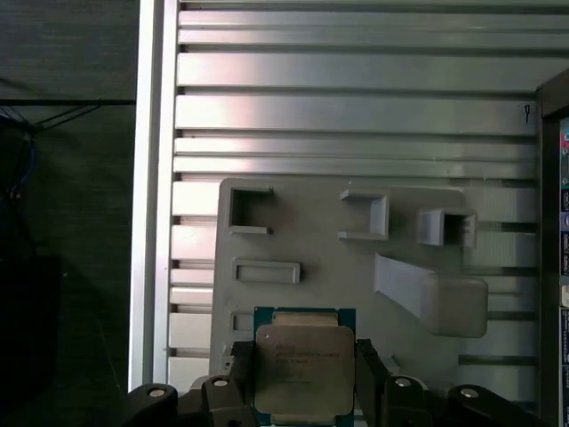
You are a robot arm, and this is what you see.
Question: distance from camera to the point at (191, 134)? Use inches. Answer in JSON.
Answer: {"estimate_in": 13}

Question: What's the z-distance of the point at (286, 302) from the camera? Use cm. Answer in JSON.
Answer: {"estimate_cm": 31}

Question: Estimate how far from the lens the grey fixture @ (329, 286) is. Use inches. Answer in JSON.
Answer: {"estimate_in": 12}

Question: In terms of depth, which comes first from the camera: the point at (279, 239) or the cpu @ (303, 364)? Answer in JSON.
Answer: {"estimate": "cpu @ (303, 364)"}

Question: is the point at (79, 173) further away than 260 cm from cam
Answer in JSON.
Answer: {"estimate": false}

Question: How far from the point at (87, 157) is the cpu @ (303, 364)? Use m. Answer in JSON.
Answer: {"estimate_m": 1.27}

